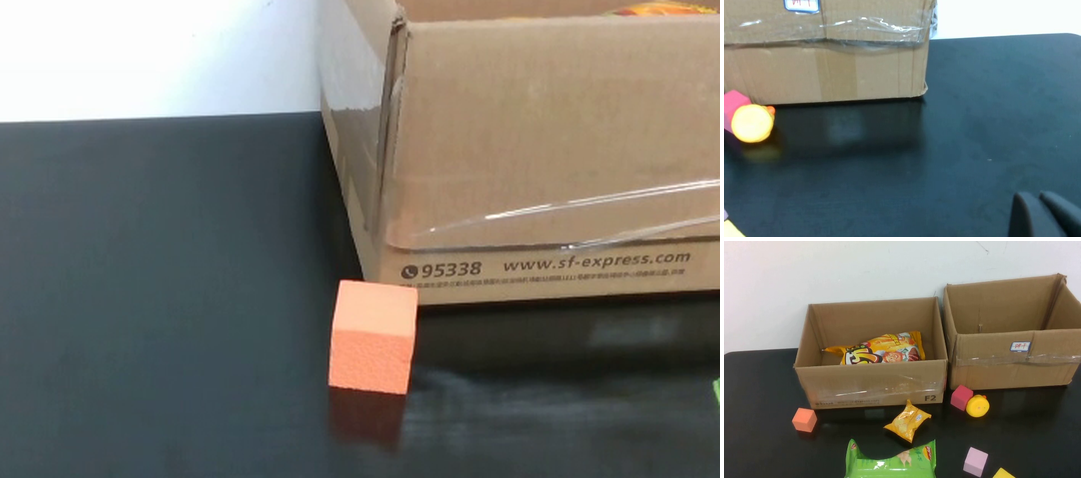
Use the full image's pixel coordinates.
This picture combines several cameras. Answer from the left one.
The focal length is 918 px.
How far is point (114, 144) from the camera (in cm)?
60.4
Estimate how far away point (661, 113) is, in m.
0.409
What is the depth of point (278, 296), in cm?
48.7
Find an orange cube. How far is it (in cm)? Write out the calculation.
Pixel: (374, 334)
Endpoints: (366, 390), (379, 283)
Apparent span = √((379 − 366)² + (390 − 283)²) = 108 px
Real span ≈ 5.2 cm
Distance = focal length × real span ÷ apparent span = 918 × 5.2 ÷ 108 = 44.2 cm
